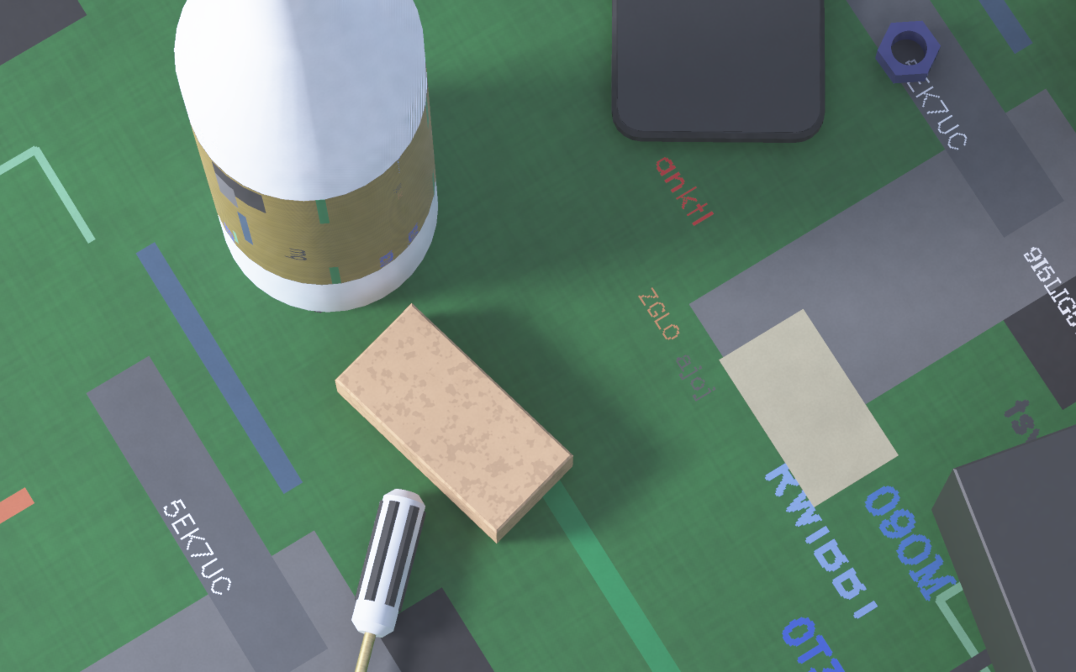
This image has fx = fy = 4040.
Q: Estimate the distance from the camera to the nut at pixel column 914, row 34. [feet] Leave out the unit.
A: 4.7
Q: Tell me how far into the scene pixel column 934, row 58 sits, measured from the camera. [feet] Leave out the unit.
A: 4.6
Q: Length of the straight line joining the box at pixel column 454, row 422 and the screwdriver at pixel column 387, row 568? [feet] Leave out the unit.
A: 0.2
